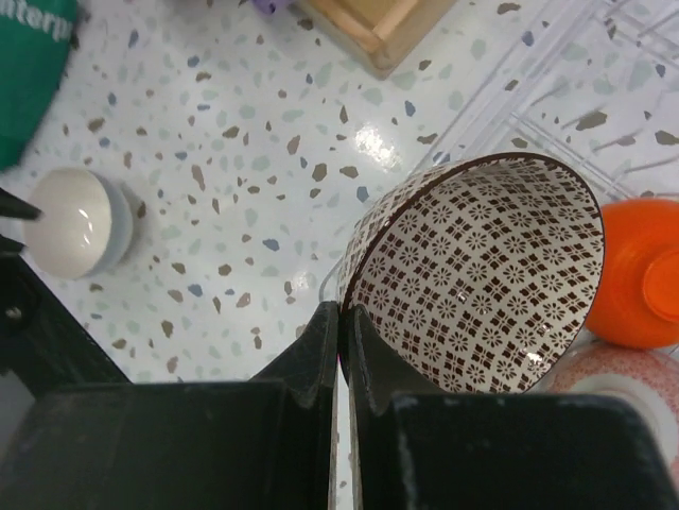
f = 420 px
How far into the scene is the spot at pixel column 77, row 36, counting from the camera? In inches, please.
19.7 inches.
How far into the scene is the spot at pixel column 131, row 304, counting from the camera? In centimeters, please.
47.8 centimeters.
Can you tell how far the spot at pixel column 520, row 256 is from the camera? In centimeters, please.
18.7 centimeters.
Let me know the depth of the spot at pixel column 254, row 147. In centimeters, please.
43.8 centimeters.
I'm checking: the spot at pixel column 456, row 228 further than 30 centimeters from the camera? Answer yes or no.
No.
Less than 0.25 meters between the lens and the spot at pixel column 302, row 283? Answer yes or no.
No.
